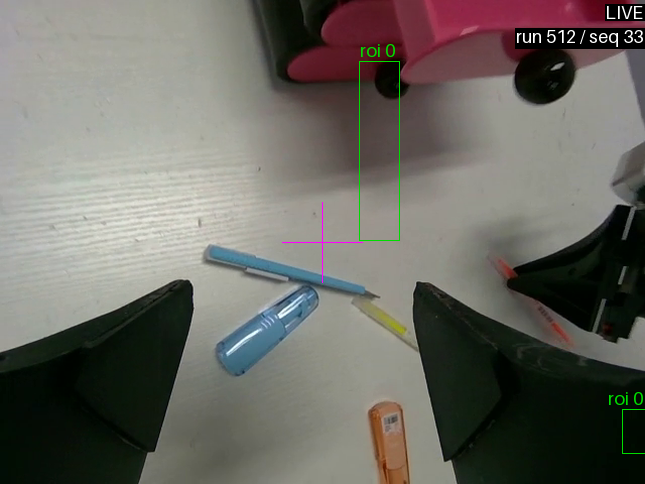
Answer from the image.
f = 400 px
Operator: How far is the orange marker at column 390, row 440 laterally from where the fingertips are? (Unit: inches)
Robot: I need to move sideways to line up with the orange marker at column 390, row 440, and the move is 2.6 inches to the right.
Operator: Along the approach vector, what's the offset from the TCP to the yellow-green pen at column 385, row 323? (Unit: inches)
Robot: Along where the gripper points, the separation between its tips and the yellow-green pen at column 385, row 323 is 3.2 inches.
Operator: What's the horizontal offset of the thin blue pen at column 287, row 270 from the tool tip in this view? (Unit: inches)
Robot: The TCP must translate sideways to align with the thin blue pen at column 287, row 270, by 0.6 inches to the left.
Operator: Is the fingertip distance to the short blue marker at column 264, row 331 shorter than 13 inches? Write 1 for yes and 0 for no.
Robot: 1
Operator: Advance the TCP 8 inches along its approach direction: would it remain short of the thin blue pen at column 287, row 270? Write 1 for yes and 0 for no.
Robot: 0
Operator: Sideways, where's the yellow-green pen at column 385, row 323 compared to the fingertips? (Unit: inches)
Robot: I need to move sideways to line up with the yellow-green pen at column 385, row 323, and the move is 2.5 inches to the right.
